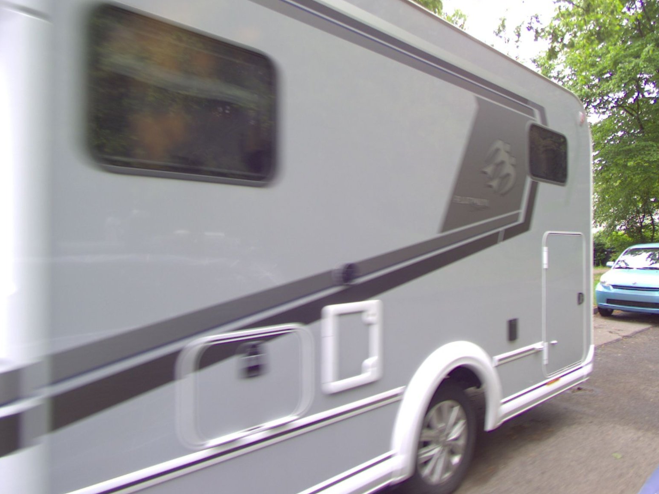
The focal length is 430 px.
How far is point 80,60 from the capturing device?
133cm

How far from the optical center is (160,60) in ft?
5.14

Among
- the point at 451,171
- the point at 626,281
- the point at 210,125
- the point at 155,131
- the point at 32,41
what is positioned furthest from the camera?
the point at 626,281

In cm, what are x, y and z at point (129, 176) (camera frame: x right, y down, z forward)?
(-66, -23, 144)

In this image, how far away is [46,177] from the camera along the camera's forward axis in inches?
50.8

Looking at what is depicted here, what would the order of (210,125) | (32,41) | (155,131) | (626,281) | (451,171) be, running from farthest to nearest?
(626,281) → (451,171) → (210,125) → (155,131) → (32,41)

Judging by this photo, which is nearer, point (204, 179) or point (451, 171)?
point (204, 179)

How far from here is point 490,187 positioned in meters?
2.76

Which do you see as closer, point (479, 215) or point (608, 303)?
point (479, 215)

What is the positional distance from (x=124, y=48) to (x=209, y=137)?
1.38 ft

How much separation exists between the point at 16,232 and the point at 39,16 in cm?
60

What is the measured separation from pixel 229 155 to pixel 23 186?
67 cm

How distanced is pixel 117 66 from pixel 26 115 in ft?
1.10

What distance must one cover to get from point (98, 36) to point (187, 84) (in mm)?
417

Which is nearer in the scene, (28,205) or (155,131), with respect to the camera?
(28,205)

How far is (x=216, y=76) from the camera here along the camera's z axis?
1661 mm

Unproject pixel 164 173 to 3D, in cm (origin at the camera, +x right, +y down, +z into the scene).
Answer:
(-52, -23, 136)

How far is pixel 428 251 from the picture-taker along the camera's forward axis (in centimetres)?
226

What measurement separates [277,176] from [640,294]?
8.98 metres

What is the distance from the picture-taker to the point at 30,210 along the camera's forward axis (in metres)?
1.25

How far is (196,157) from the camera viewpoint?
1.54m

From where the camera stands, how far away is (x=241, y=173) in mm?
1513

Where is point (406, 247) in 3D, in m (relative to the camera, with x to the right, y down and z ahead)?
(0.39, 0.00, 2.10)
